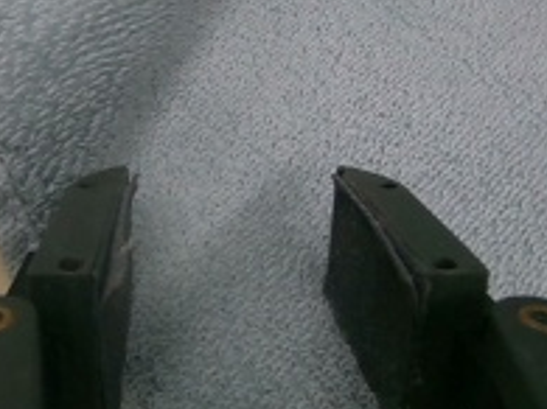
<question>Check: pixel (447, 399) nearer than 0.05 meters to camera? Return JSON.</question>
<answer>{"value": false}</answer>
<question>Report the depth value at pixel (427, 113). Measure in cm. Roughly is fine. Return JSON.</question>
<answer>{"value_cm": 13}</answer>
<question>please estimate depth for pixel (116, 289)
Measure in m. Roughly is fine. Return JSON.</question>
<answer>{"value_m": 0.08}</answer>
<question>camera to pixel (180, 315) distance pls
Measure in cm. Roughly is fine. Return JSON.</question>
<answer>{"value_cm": 9}</answer>
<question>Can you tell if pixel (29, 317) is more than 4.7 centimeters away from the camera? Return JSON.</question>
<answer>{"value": true}</answer>
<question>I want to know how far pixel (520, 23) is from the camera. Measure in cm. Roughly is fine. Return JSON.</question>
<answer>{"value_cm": 16}</answer>
